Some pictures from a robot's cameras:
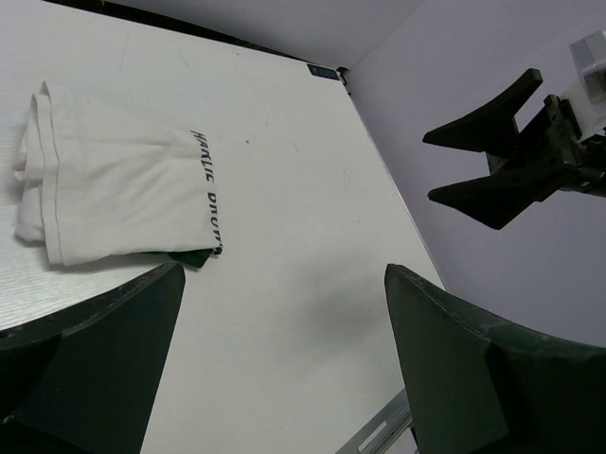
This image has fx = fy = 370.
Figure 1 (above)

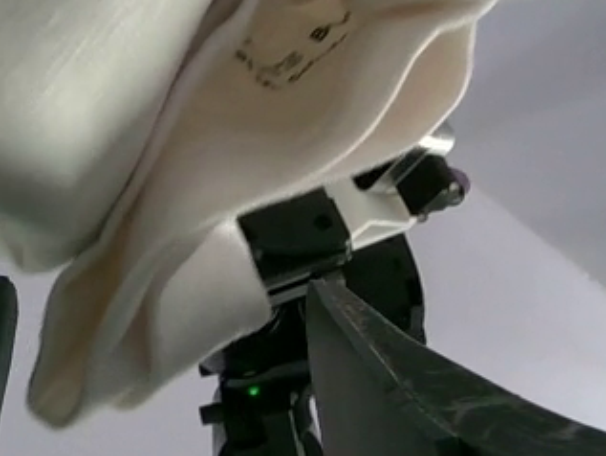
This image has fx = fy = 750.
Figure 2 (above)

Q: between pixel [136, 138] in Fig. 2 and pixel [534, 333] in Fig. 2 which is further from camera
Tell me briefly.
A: That would be pixel [534, 333] in Fig. 2.
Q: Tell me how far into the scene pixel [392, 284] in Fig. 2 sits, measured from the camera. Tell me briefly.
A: Estimated at 38.0 cm.
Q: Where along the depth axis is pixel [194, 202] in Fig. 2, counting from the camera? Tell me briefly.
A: 9.6 cm or so.
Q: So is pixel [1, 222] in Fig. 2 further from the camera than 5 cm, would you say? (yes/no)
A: yes
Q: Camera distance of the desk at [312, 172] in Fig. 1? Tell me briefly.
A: Somewhere near 70.5 cm.
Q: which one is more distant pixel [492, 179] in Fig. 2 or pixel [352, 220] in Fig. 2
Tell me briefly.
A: Pixel [492, 179] in Fig. 2, by depth.
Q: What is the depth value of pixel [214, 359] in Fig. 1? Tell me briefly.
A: Depth: 44.1 cm.
